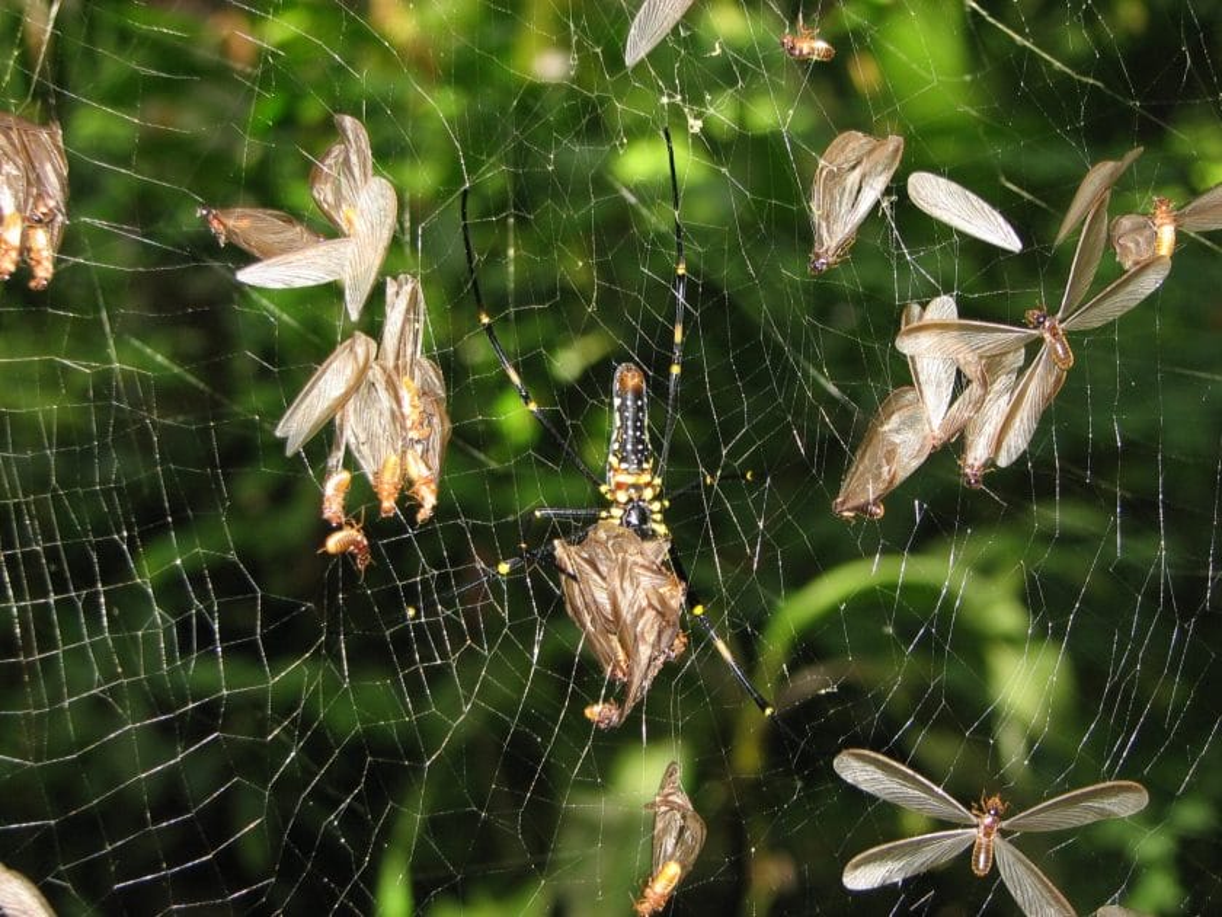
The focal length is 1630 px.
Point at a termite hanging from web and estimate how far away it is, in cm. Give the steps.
Pixel: (848, 191)
Opposite edges: (812, 272), (872, 137)
Size in pixels = sqrt((872 - 812)^2 + (272 - 137)^2) = 148 px
Actual size: about 3.1 cm
Depth = focal length * actual size / size in pixels = 1630 * 3.1 / 148 = 34.1 cm
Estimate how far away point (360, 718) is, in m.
0.398
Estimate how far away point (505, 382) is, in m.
0.397
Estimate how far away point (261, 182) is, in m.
0.380
